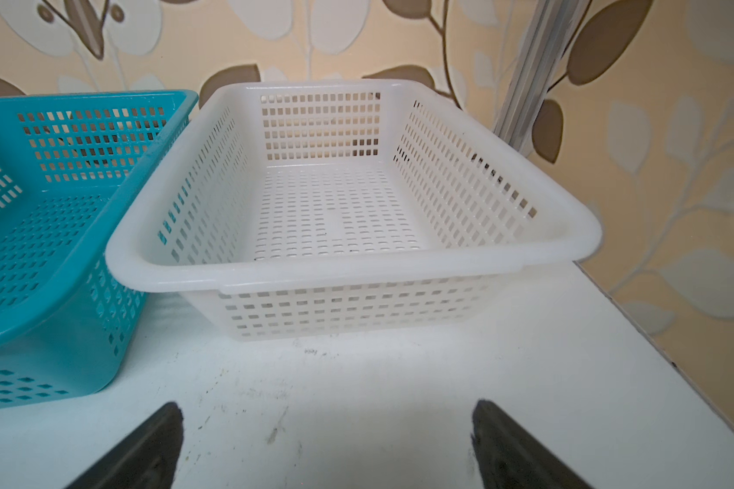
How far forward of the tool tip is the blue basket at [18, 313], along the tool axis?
3.2 centimeters.
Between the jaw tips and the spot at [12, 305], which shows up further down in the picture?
The jaw tips.
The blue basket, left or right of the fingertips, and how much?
Left: 12.1 centimeters.
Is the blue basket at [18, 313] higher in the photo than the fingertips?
Yes.
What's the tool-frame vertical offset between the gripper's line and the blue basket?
Up: 1.6 centimeters.
